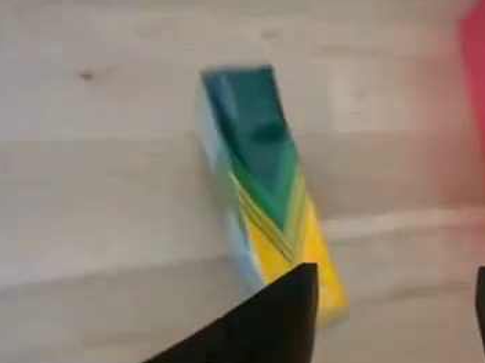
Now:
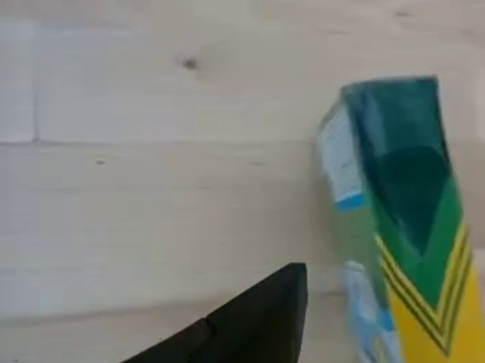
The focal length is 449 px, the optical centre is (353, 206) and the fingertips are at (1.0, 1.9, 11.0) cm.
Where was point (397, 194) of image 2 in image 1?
[249, 150]
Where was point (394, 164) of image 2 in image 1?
[245, 129]
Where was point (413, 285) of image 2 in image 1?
[266, 215]
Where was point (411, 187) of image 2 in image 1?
[258, 144]
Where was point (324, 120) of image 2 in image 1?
[196, 108]
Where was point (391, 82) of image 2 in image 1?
[242, 70]
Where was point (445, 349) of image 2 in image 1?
[291, 261]
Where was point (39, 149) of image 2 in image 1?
out of view
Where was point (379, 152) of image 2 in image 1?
[233, 120]
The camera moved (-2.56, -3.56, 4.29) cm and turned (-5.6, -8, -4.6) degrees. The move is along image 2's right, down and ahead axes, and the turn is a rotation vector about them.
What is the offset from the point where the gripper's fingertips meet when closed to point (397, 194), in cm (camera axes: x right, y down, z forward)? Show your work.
In image 1: (249, 150)
Lens distortion: small
Corrected for the turn = (249, 150) rotated by (5.6, 8, 4.6) degrees = (319, 101)
Shift in y = 101 − 194 = -93 px
Pixels from centre = 101 − 206 = -105 px
Depth = (focal length × move down − pixels from centre × move ahead) / shift = (449 × (-3.56) − (-105) × 4.29) / (-93) = (-1598.44 − (-450.45)) / (-93) = -1147.99 / (-93) = 12.3 cm
Right of the camera = (x − centre x) × depth / focal length = (397 − 353) × 12.3 / 449 = 1.2 cm
Down from the camera = (y − centre y) × depth / focal length = (194 − 206) × 12.3 / 449 = -0.3 cm
From the fingertips = (right, down, depth) − fingertips = (1.2, -0.3, 12.3) − (1.0, 1.9, 11.0) = (0.2, -2.2, 1.3) cm
Would closing now pinch that exact spot? no
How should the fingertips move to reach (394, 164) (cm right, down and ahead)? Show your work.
In image 1: (245, 129)
Lens distortion: small
Corrected for the turn = (245, 129) rotated by (5.6, 8, 4.6) degrees = (316, 79)
Shift in y = 79 − 164 = -85 px
Pixels from centre = 79 − 206 = -127 px
Depth = (focal length × move down − pixels from centre × move ahead) / shift = (449 × (-3.56) − (-127) × 4.29) / (-85) = (-1598.44 − (-544.83)) / (-85) = -1053.61 / (-85) = 12.4 cm
Right of the camera = (x − centre x) × depth / focal length = (394 − 353) × 12.4 / 449 = 1.1 cm
Down from the camera = (y − centre y) × depth / focal length = (164 − 206) × 12.4 / 449 = -1.2 cm
From the fingertips = (right, down, depth) − fingertips = (1.1, -1.2, 12.4) − (1.0, 1.9, 11.0) = (0.1, -3.1, 1.4) cm
Would closing now pinch that exact spot? no
